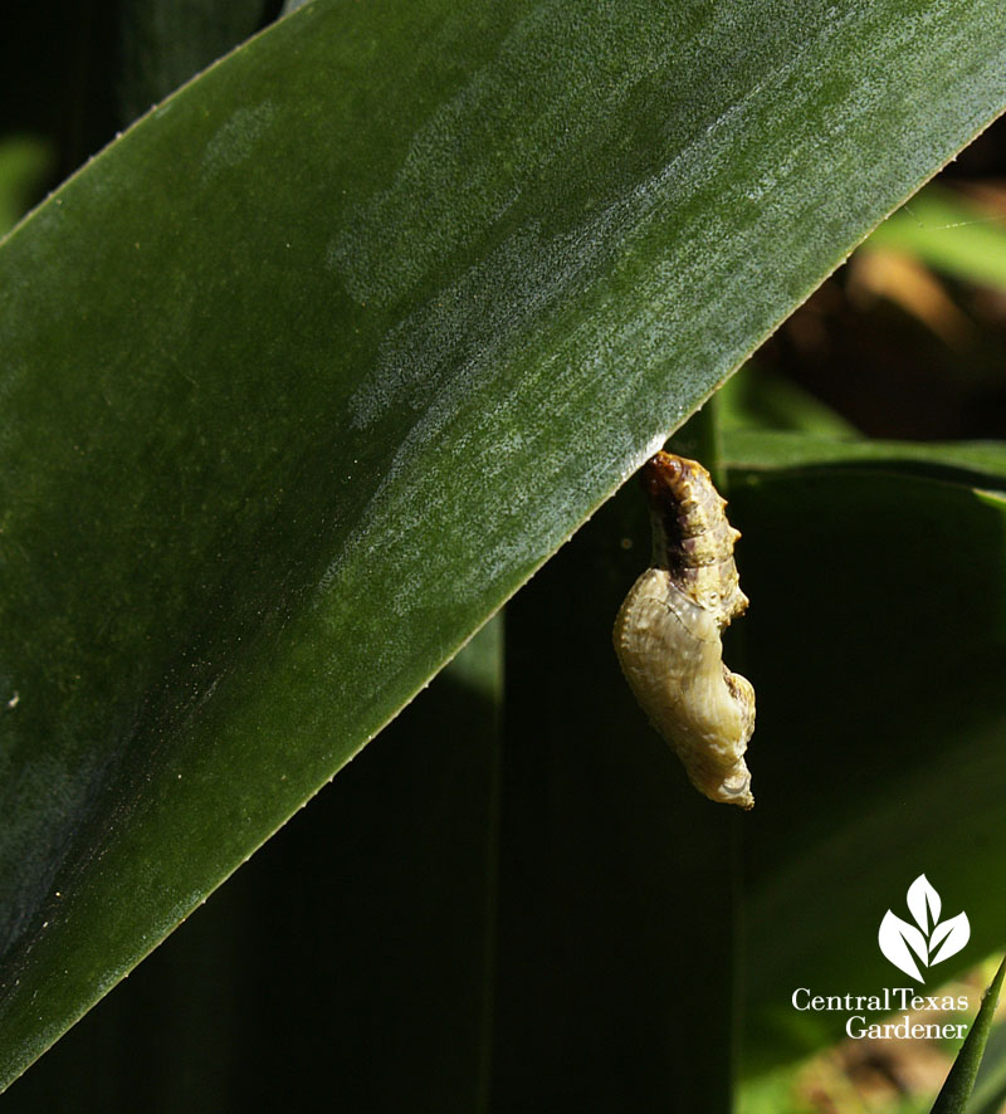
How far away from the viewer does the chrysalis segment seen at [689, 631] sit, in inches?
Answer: Roughly 5.4 in from the viewpoint.
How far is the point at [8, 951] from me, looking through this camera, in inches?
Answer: About 5.1 in.
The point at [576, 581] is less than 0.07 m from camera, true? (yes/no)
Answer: No.
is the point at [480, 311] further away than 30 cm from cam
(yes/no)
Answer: No.
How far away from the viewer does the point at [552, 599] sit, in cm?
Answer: I'd estimate 16.1 cm.
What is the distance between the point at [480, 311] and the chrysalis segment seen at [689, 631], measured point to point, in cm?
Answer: Best guess: 3.2 cm.
